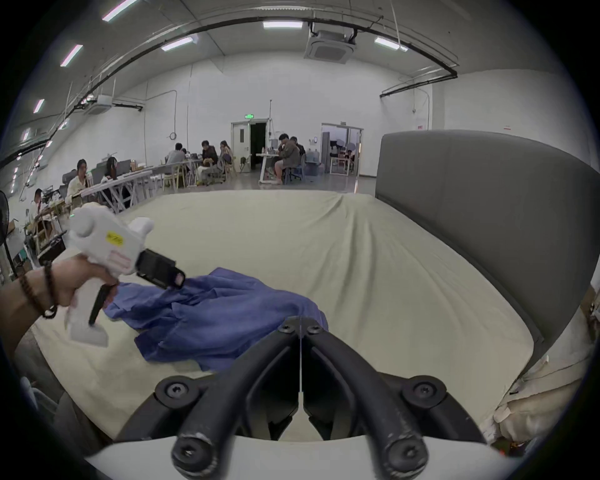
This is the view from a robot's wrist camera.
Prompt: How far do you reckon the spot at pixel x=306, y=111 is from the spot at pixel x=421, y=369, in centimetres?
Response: 749.6 centimetres

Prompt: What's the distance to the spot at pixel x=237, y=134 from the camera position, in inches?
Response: 231.0 inches

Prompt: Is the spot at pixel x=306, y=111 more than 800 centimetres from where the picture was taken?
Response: no

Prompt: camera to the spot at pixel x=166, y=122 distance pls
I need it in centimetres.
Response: 501.4 centimetres

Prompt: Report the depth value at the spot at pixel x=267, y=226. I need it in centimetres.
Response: 68.1 centimetres

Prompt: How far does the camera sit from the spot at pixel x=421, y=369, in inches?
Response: 7.7 inches

